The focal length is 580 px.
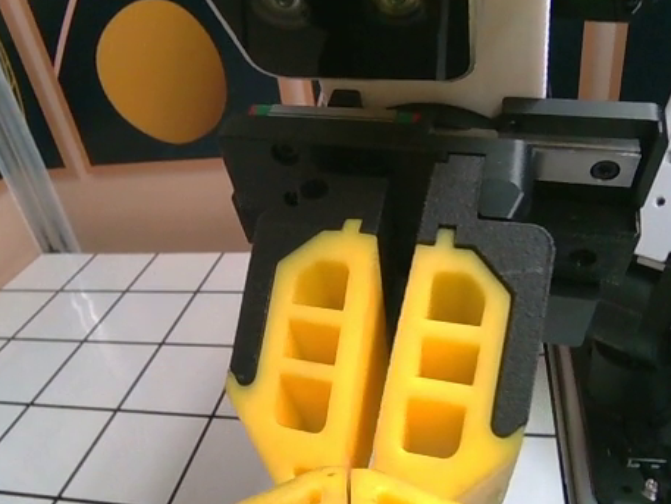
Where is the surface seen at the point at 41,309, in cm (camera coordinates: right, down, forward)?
(-37.1, 7.3, 72.8)

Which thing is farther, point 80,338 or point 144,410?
point 80,338

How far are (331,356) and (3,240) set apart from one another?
34.13 inches

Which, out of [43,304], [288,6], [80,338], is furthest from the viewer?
[43,304]

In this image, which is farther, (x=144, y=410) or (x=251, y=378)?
(x=144, y=410)

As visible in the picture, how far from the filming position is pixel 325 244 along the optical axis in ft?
0.390

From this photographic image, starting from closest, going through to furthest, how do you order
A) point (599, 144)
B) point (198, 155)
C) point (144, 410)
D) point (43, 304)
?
point (599, 144) < point (144, 410) < point (43, 304) < point (198, 155)

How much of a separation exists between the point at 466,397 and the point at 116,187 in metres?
0.841

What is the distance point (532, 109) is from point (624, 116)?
19 millimetres

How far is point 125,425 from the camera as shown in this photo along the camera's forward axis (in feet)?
1.738

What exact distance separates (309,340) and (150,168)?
0.773m

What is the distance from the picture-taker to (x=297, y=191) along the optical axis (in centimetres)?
12.9

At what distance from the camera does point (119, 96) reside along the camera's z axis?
78.6cm

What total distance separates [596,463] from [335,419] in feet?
1.266

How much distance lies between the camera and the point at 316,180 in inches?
5.12

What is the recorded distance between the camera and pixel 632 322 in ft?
1.250

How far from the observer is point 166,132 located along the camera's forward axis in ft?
2.621

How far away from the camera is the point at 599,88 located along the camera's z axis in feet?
2.130

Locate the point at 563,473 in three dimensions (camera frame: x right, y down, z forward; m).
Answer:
(0.171, 0.167, 0.425)

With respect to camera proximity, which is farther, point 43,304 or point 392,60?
point 43,304

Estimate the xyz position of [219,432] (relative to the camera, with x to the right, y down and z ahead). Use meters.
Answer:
(-0.103, 0.160, 0.507)

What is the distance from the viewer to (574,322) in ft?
0.504
